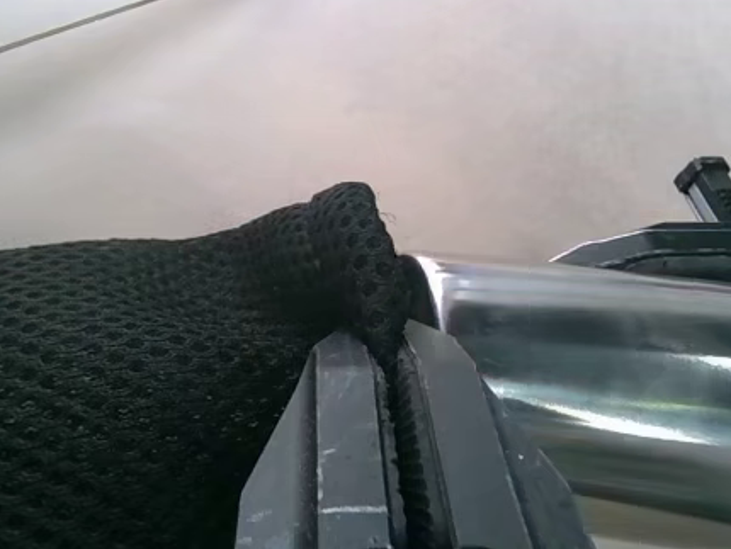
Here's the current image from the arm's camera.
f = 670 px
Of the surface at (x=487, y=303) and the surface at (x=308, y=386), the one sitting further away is the surface at (x=487, y=303).
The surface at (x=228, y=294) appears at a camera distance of 10 centimeters.
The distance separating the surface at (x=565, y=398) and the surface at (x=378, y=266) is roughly 3 centimeters.
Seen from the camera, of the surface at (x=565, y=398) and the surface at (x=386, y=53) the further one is the surface at (x=386, y=53).
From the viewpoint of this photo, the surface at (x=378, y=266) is 9 centimeters away.
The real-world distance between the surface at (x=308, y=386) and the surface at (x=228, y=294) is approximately 3 centimeters.
